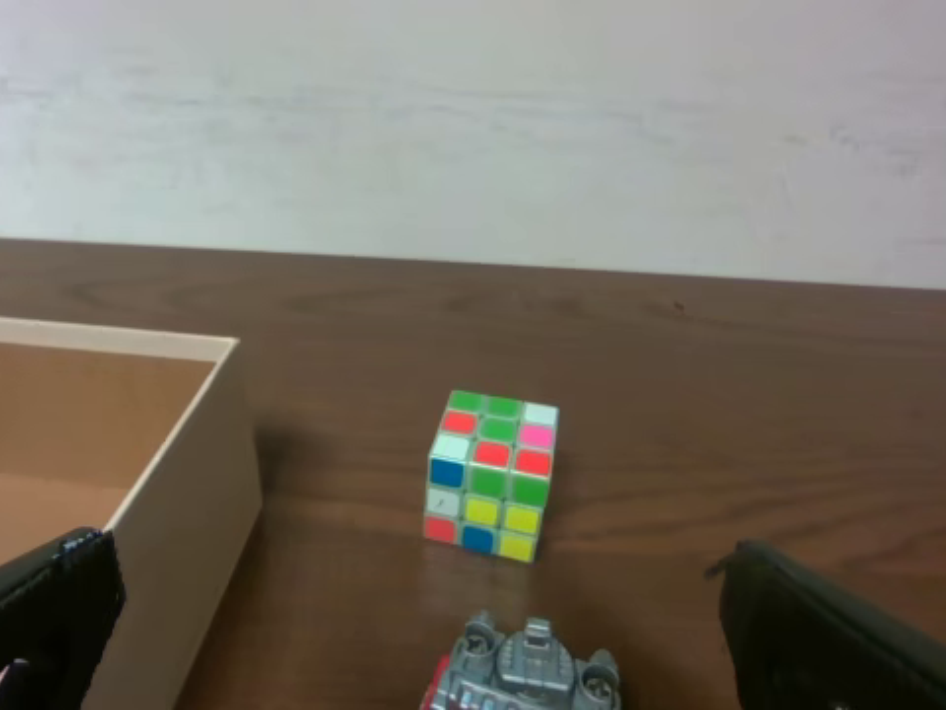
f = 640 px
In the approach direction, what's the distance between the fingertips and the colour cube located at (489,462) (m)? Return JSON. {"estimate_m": 0.166}
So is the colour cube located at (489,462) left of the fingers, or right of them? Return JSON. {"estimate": "right"}
